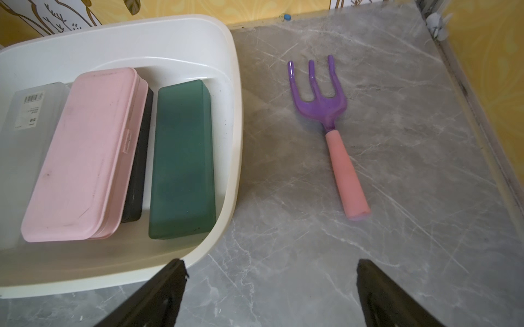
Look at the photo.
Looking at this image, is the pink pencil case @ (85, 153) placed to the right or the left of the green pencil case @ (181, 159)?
left
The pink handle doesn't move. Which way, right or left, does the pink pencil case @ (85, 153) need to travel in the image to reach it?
right
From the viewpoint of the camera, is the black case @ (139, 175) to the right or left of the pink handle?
left
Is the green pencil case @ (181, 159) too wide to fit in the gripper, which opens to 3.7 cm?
yes
